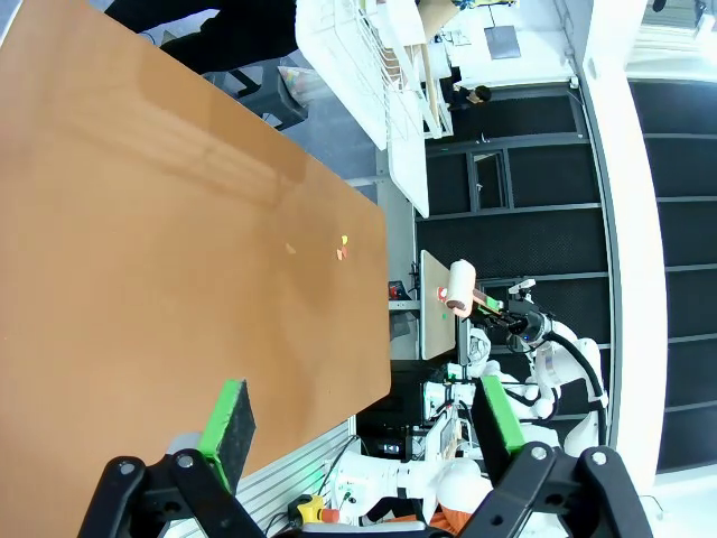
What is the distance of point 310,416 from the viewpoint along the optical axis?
764mm

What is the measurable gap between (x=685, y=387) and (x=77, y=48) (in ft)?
14.868

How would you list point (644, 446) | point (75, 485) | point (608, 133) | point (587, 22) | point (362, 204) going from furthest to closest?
point (608, 133), point (644, 446), point (587, 22), point (362, 204), point (75, 485)

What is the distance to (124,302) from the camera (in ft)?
1.285

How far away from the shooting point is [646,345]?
3.021 metres

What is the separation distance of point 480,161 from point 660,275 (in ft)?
7.065

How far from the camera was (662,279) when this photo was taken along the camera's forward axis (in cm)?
302.7

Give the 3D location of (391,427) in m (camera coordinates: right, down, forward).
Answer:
(0.205, 0.937, 2.375)

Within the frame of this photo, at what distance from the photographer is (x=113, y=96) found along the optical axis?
0.372 m

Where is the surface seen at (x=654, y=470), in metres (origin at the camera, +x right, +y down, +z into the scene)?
(2.881, 1.895, 2.856)

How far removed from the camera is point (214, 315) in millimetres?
535

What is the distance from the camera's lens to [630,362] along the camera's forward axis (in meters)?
3.064

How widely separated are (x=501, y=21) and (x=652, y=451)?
4.561m

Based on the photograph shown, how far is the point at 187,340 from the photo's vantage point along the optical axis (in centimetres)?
48.1

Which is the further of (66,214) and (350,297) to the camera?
(350,297)

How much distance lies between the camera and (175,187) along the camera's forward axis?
0.473m

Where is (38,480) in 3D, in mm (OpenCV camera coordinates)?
(-296, 190, 255)

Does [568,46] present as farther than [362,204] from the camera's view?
Yes

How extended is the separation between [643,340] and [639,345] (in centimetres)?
6.8

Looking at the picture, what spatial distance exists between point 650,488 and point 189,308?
4363 millimetres

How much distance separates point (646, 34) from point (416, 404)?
405.2 cm

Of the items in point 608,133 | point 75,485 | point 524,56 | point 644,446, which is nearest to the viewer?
point 75,485

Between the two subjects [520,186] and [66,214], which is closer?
[66,214]
